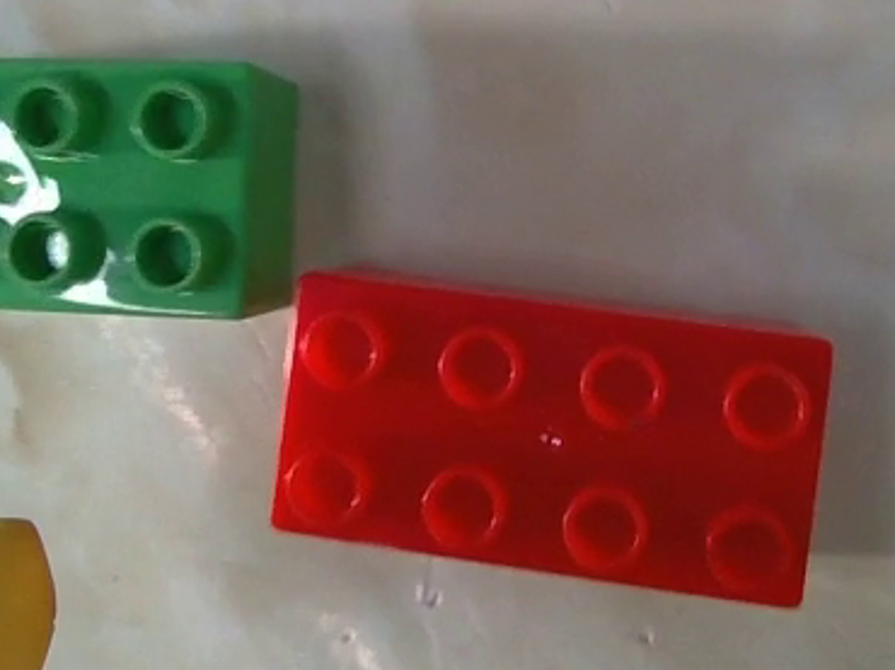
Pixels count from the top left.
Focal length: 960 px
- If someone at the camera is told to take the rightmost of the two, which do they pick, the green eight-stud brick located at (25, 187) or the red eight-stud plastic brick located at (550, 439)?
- The red eight-stud plastic brick
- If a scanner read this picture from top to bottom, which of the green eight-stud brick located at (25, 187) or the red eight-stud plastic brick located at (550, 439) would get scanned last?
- The red eight-stud plastic brick
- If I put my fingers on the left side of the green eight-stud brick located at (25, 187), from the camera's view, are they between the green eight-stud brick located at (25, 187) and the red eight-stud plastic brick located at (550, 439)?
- No
